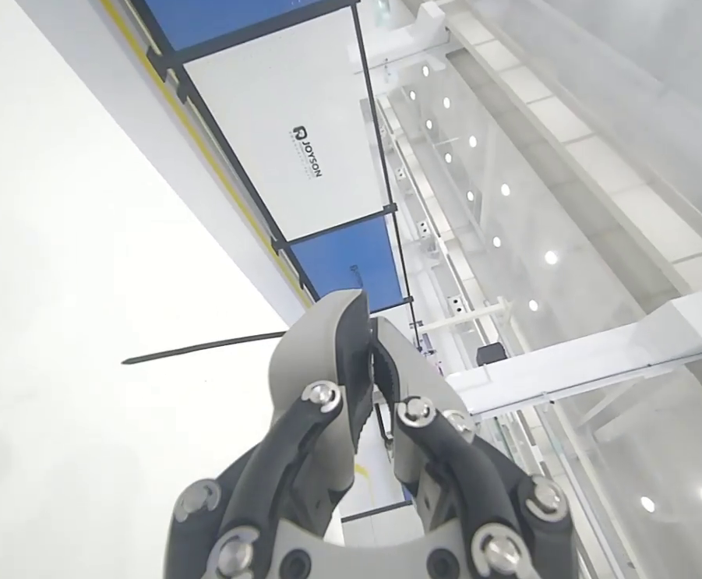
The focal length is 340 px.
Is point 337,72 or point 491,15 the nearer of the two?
point 337,72

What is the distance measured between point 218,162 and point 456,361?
3.635 meters

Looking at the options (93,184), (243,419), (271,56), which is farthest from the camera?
(271,56)

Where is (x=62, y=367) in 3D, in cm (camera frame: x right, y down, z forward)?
(-17.3, 4.7, 21.4)

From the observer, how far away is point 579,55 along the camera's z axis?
3682mm

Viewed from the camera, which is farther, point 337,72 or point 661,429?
point 661,429

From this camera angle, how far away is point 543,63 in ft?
13.501

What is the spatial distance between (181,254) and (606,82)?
4565 millimetres

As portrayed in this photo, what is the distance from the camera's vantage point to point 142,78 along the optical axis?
4.844 feet

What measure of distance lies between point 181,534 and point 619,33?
4764mm

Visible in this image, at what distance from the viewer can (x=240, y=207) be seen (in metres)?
1.739

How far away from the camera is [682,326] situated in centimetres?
251.8

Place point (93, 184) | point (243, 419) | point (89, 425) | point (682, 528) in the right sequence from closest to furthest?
point (89, 425) → point (93, 184) → point (243, 419) → point (682, 528)

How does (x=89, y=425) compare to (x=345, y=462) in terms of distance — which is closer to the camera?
(x=345, y=462)

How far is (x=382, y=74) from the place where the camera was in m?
5.421

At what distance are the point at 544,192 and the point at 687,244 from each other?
1582mm

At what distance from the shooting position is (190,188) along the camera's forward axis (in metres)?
1.390

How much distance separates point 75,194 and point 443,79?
20.880 feet

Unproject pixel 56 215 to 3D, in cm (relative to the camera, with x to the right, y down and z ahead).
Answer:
(-19.3, -4.8, 23.8)

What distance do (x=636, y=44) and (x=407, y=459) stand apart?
180.13 inches

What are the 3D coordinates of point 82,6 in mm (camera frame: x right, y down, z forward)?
(-1040, -1098, 1437)

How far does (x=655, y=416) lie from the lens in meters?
3.199

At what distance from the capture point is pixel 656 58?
117.71 inches
